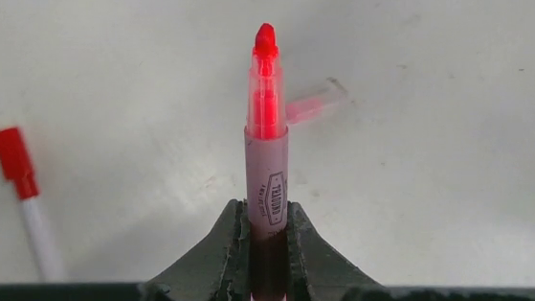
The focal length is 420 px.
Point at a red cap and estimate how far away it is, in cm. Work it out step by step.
Position in the image: (9, 143)
Endpoints: (4, 129), (28, 198)
Size in the image = √((28 - 4)² + (198 - 129)²) = 73 px
Real size ≈ 3.3 cm
Distance from the camera = focal length × real size / size in the image = 420 × 3.3 / 73 = 19.0 cm
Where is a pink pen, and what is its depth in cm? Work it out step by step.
Position in the image: (265, 129)
Endpoints: (246, 180), (286, 180)
Size in the image = 286 - 246 = 40 px
Real size ≈ 1.0 cm
Distance from the camera = focal length × real size / size in the image = 420 × 1.0 / 40 = 10.5 cm
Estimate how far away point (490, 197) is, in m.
0.307
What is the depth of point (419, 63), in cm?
29.6
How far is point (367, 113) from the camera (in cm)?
27.6
